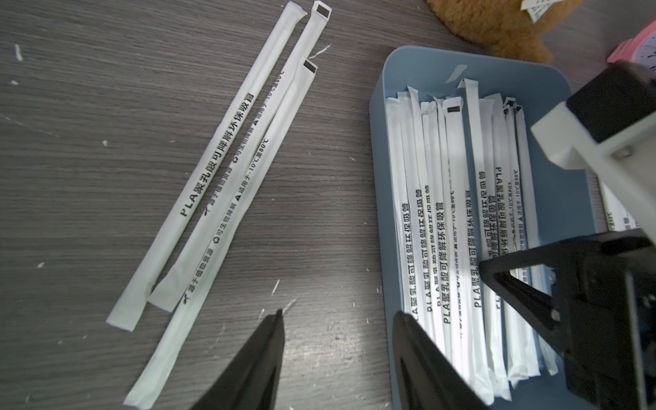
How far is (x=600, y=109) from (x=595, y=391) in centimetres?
11.9

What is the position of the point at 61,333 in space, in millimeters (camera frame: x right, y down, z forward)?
(-150, 68, 137)

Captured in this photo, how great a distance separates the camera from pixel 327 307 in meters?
0.173

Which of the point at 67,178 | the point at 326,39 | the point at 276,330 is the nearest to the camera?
the point at 276,330

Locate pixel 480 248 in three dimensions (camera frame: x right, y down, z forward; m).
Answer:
(0.131, 0.034, 0.198)

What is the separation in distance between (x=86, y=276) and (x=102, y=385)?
5.9 cm

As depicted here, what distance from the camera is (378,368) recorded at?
178mm

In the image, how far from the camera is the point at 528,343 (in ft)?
0.655

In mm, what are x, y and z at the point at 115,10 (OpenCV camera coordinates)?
(-143, -122, 156)

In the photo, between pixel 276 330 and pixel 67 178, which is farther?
pixel 67 178

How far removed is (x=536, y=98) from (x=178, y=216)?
314 mm

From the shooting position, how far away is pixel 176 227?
15.4cm

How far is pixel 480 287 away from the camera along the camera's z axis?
19.2 cm

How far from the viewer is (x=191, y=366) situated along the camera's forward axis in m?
0.150

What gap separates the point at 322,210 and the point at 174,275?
0.342 feet

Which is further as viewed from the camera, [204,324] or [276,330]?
[204,324]

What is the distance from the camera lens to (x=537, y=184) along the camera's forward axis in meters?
0.211

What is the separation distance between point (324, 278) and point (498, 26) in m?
0.236

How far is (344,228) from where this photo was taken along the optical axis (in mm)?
181

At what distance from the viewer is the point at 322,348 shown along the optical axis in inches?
6.68

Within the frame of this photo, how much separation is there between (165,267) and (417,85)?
226 millimetres

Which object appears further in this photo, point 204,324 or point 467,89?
point 467,89

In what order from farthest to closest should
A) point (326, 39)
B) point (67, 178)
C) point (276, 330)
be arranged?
point (326, 39)
point (67, 178)
point (276, 330)
